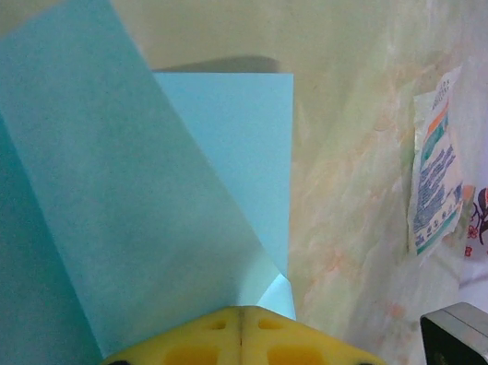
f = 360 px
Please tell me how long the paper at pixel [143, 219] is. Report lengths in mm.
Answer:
approx. 62mm
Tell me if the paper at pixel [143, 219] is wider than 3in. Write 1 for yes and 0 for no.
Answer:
0
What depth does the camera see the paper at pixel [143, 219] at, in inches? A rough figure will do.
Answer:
approx. 3in
